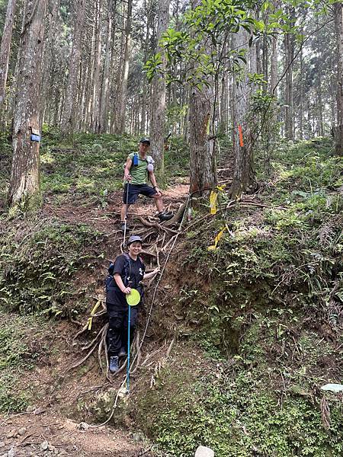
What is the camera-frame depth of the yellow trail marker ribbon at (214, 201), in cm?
471.9
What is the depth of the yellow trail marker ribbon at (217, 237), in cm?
427.5
